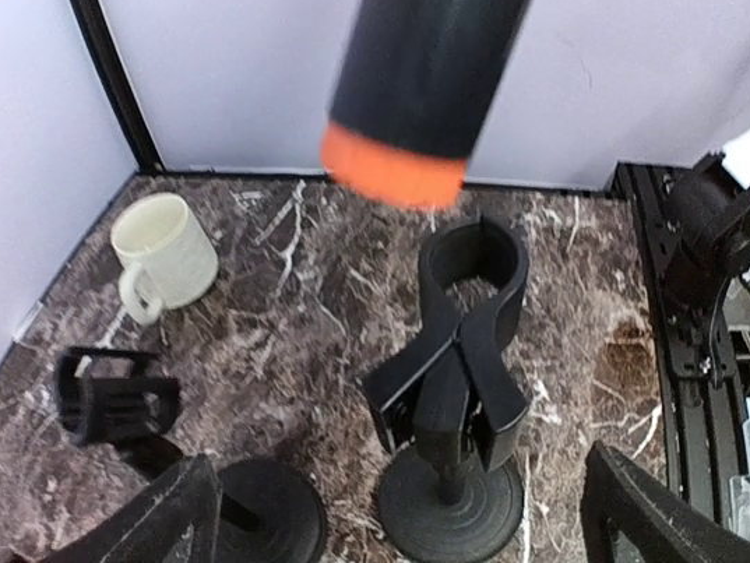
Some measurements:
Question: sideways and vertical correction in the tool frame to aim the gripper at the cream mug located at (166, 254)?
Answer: left 22.4 cm, down 11.4 cm

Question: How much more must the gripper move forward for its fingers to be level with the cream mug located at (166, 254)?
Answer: 32.7 cm

